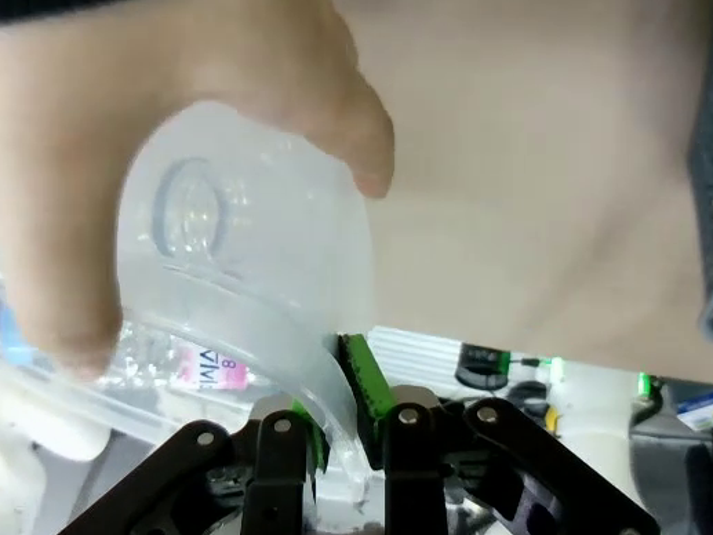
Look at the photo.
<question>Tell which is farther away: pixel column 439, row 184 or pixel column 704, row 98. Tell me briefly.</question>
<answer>Farther: pixel column 439, row 184</answer>
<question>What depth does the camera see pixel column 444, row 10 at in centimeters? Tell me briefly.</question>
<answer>25.8 cm or so.</answer>
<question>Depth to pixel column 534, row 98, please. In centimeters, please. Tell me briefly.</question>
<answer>I'd estimate 28.8 cm.</answer>
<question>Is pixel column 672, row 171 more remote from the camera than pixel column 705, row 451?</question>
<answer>No</answer>
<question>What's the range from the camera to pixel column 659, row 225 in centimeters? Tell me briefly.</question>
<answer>Roughly 33.6 cm from the viewpoint.</answer>
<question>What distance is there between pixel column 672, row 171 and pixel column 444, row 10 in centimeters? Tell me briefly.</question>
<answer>Looks like 19.1 cm.</answer>
